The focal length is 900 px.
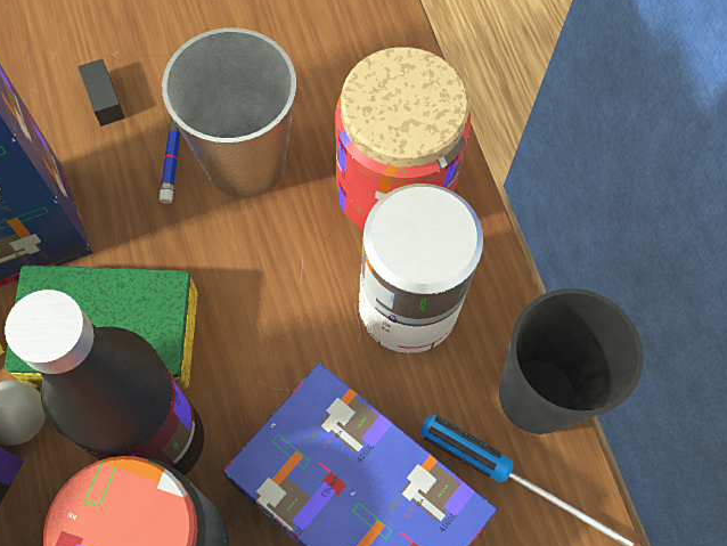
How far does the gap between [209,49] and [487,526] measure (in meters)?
0.346

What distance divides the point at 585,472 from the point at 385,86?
0.271 metres

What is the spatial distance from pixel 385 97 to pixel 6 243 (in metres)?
0.250

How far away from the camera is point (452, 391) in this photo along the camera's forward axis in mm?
583

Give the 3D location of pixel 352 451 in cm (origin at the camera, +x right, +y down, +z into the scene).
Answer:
(-0.6, 10.2, 51.0)

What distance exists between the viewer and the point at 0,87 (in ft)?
1.593

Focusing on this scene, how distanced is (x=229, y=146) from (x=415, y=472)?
22.1 centimetres

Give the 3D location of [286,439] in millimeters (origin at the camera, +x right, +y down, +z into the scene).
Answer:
(-44, 95, 511)

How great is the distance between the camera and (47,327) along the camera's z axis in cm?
35.2

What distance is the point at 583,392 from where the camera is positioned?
0.562 m

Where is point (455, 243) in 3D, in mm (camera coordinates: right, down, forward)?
(50, -16, 488)

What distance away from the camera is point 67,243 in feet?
1.921

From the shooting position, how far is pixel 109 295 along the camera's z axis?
0.563 metres

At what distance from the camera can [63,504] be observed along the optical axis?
1.402 ft

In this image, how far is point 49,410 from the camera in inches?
16.60

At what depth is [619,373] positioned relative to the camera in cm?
50.9
